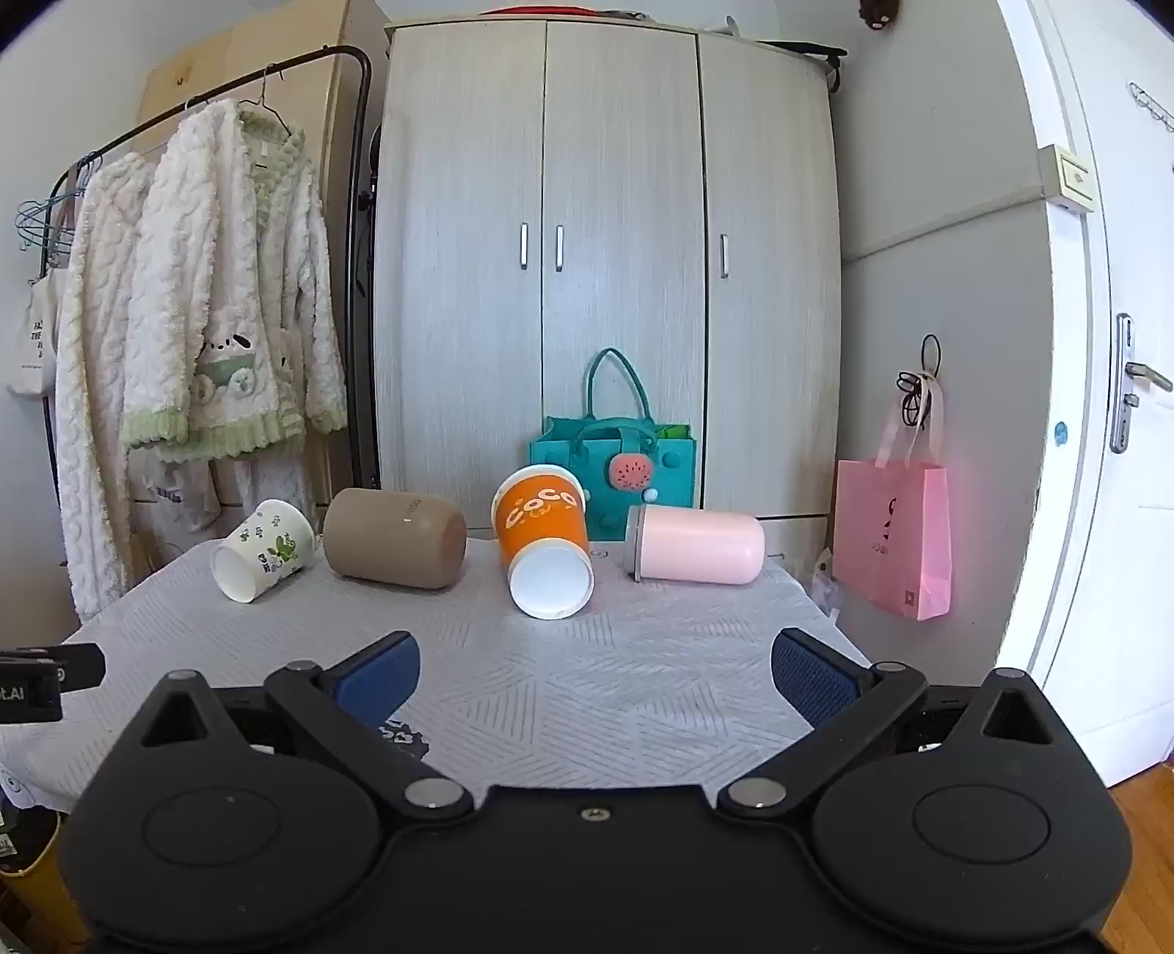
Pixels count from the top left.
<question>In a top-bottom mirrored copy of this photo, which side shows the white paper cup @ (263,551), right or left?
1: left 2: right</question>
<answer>1</answer>
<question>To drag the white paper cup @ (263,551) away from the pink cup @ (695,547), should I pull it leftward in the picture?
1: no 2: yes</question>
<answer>2</answer>
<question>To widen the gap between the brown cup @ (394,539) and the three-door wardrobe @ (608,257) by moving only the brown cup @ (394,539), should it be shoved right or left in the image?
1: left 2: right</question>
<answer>1</answer>
